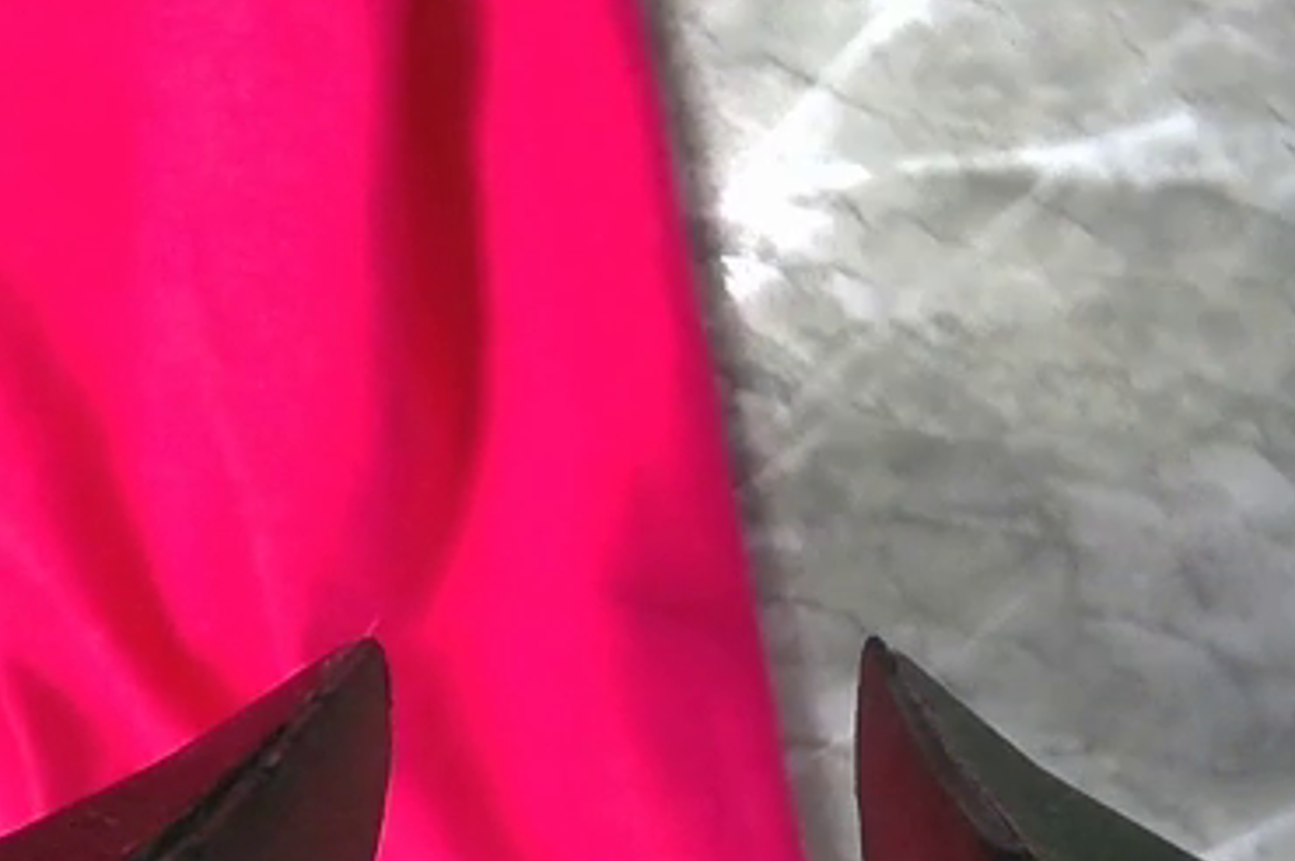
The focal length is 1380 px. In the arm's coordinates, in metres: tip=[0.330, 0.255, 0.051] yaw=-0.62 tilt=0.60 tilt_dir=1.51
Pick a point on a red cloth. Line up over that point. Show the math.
Red cloth: at (96, 162)
Going straight down, the gripper lands at: (713, 561)
Gap right in the image ≈ -0.083 m
Gap up in the image ≈ 0.048 m
Image right, in the arm's axes = (cos(yaw), sin(yaw)) = (cos(-0.62), sin(-0.62)) = (0.814, -0.581)
Image up, in the arm's axes = (-sin(yaw), cos(yaw)) = (0.581, 0.814)
Move = gap right · image right + gap up · image up = -0.083 · (0.814, -0.581) + 0.048 · (0.581, 0.814) = (-0.040, 0.087) m
New position = tip + move = (0.330, 0.255) + (-0.040, 0.087) = (0.290, 0.342) m
Distance to move = √((-0.040)² + 0.087²) = 0.096 m
Lined up before the move (within 0.02 m)? 0.096 ≥ 0.02, so no
